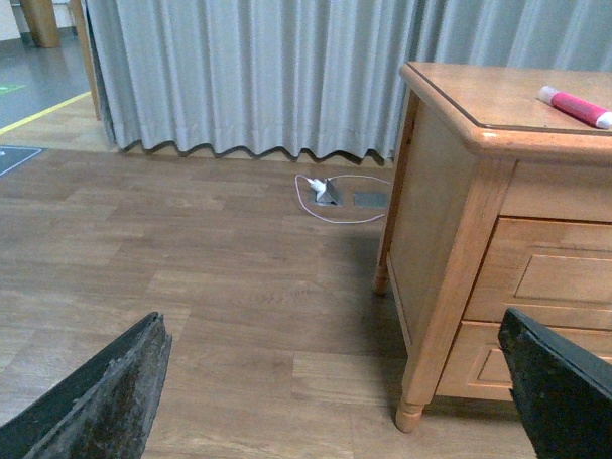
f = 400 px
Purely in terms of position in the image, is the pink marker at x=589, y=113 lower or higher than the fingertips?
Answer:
higher
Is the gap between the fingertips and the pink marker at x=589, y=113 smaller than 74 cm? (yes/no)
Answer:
yes
